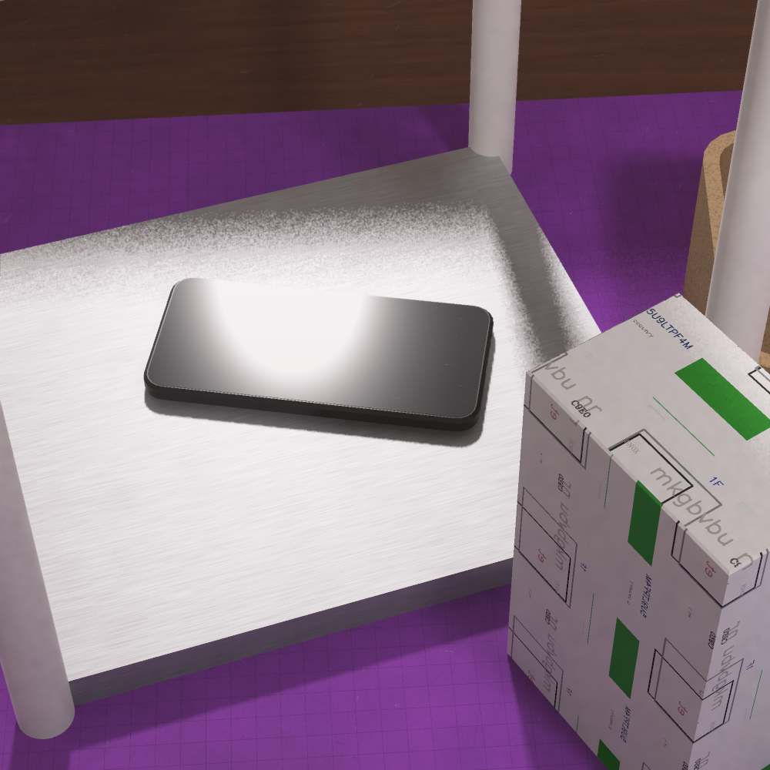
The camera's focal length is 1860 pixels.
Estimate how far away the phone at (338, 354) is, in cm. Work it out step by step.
Real size ≈ 14.1 cm
Edge pixels: (156, 335), (486, 370)
Size in the image = √((486 - 156)² + (370 - 335)²) = 332 px
Distance = focal length × real size / size in the image = 1860 × 14.1 / 332 = 79.0 cm
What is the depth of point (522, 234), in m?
0.844
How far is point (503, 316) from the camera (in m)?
0.809
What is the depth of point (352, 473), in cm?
74.9
